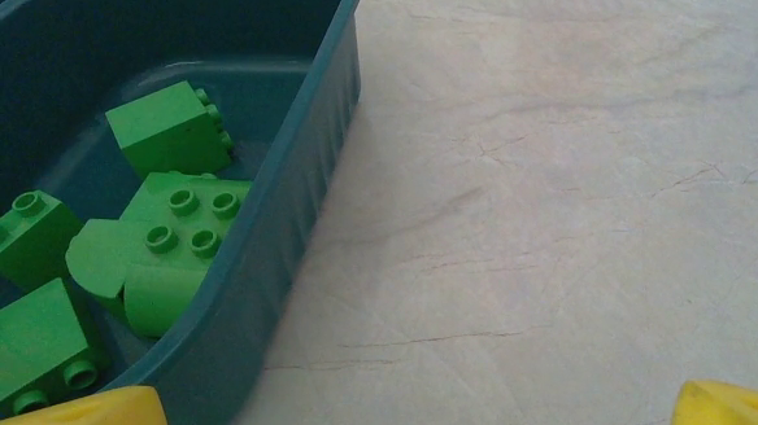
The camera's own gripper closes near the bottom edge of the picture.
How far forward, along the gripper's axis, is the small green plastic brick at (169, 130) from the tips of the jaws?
5.6 in

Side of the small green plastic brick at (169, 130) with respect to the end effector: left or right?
left

